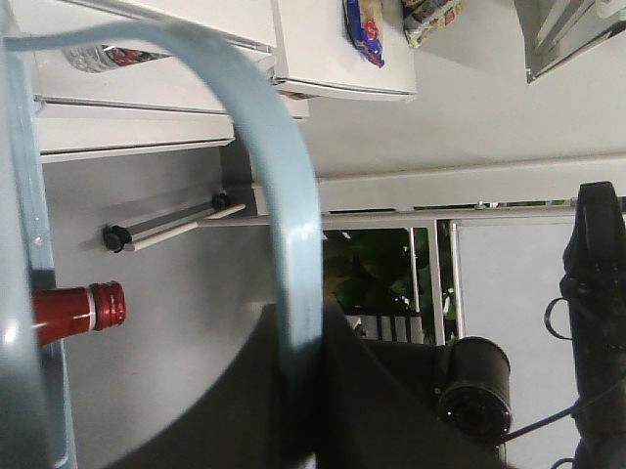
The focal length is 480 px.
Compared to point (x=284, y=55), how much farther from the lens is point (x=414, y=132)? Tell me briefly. 98.1 cm more distance.
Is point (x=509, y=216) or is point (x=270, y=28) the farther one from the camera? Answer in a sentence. Point (x=509, y=216), it's more distant.
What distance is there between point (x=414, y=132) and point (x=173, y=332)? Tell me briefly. About 95.6 cm apart.
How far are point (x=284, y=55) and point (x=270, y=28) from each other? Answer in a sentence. It's about 3.6 cm.
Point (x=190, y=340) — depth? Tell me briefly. Somewhere near 157.0 cm.
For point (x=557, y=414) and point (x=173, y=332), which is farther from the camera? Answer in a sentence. Point (x=173, y=332) is the farther one.
